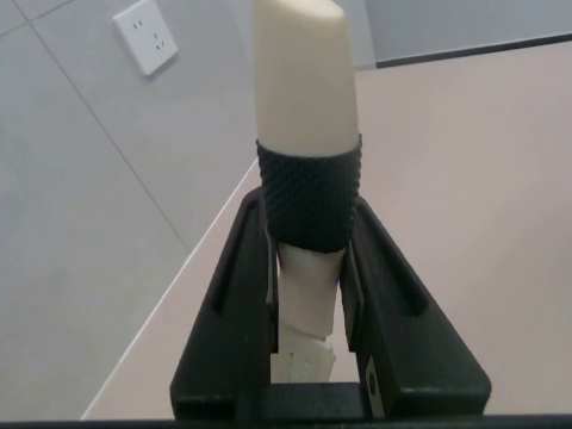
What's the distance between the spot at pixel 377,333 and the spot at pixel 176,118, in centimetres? 56 centimetres
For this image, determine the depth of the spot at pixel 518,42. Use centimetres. 187 centimetres
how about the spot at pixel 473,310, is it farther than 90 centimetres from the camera no
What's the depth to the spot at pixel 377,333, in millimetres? 70 millimetres
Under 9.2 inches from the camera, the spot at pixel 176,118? no
